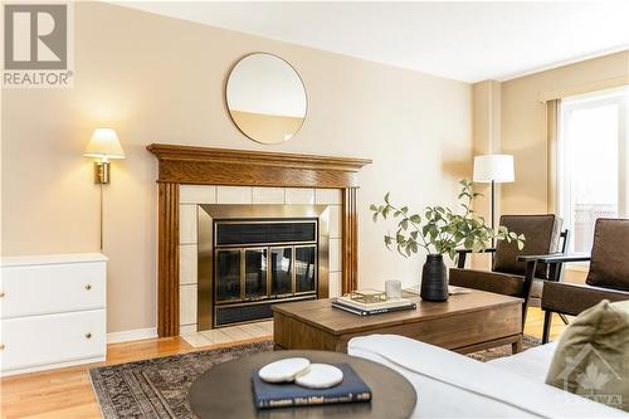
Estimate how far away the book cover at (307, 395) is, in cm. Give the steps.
Edge pixels: (252, 393), (367, 384)
Actual size ≈ 22.6 cm
Size in the image = √((367 − 252)² + (393 − 384)²) = 115 px
Focal length ≈ 450 px
Depth = focal length × actual size ÷ size in the image = 450 × 22.6 ÷ 115 = 88.4 cm
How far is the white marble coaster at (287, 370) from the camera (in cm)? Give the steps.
Edge pixels: (257, 373), (310, 364)
Actual size ≈ 11.6 cm
Size in the image = √((310 − 257)² + (373 − 364)²) = 54 px
Depth = focal length × actual size ÷ size in the image = 450 × 11.6 ÷ 54 = 96.7 cm
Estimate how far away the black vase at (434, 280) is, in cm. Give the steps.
Edge pixels: (434, 254), (434, 302)
Actual size ≈ 26.1 cm
Size in the image = 302 − 254 = 48 px
Depth = focal length × actual size ÷ size in the image = 450 × 26.1 ÷ 48 = 244.7 cm
